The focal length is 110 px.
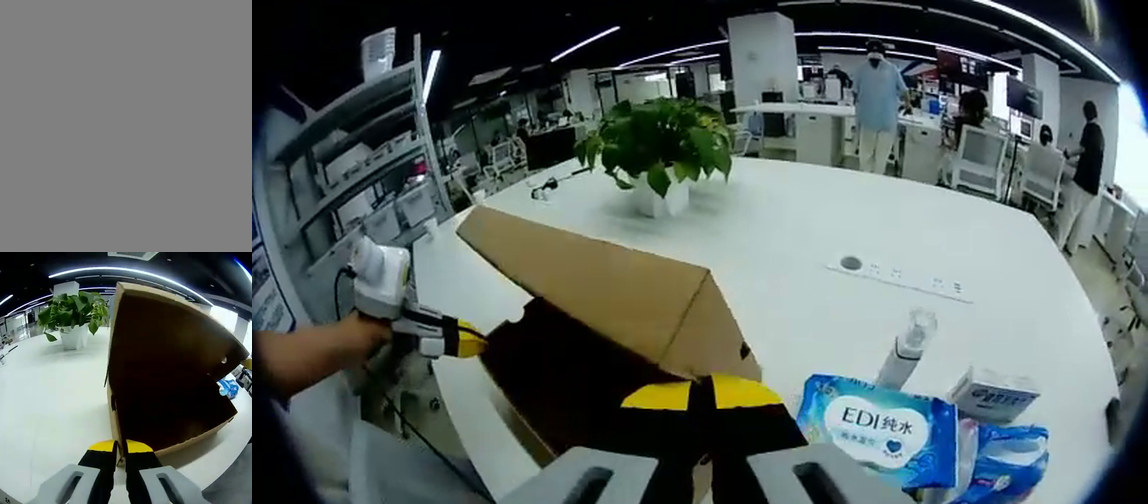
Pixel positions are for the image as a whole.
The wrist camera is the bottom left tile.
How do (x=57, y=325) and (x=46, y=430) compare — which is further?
(x=57, y=325)

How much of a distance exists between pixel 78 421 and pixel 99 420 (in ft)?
0.16

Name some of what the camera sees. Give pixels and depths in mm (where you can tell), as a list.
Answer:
- shoe box (168, 410): 235 mm
- tabletop (37, 399): 232 mm
- raised lid (168, 336)

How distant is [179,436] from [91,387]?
9.90 inches

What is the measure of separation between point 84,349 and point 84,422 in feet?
1.29

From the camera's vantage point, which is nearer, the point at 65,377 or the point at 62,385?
the point at 62,385

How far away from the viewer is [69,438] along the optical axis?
0.17 metres

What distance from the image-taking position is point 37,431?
163 millimetres

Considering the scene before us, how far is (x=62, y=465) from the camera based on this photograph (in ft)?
0.41

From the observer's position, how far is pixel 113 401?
5.69 inches

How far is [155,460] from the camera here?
0.06 metres

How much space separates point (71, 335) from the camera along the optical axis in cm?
44.0

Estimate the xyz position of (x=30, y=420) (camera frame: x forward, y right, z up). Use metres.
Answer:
(0.178, -0.229, -0.094)

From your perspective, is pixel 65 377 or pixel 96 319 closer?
pixel 65 377

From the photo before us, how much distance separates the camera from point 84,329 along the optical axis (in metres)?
0.47

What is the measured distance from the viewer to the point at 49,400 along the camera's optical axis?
0.24m

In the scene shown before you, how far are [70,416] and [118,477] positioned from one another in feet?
0.53

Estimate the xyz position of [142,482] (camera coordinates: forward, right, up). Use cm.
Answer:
(3.9, 1.0, -5.6)
